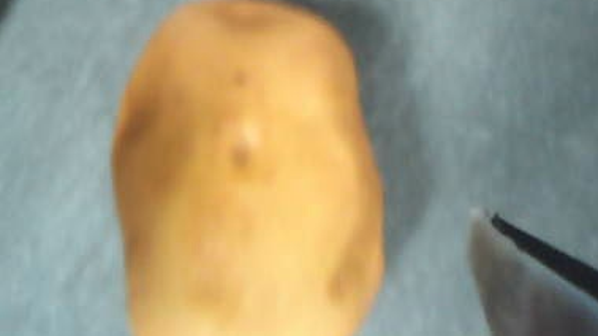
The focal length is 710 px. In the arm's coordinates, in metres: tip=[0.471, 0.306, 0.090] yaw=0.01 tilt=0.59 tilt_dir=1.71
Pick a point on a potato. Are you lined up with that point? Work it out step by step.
Potato: at (249, 195)
Going straight down, the gripper lands at: (242, 227)
Gap right in the picture ~ 0.001 m
Gap up in the picture ~ 0.006 m
Picture right, in the arm's axes = (cos(yaw), sin(yaw)) = (cos(0.01), sin(0.01)) = (1.000, 0.010)
Picture up, in the arm's axes = (-sin(yaw), cos(yaw)) = (-0.010, 1.000)
Move = gap right * picture right + gap up * picture up = 0.001 * (1.000, 0.010) + 0.006 * (-0.010, 1.000) = (0.001, 0.006) m
New position = tip + move = (0.471, 0.306) + (0.001, 0.006) = (0.472, 0.312) m
Length of the move = sqrt(0.001**2 + 0.006**2) = 0.006 m
Lined up (within 0.02 m)? 0.006 < 0.02, so yes
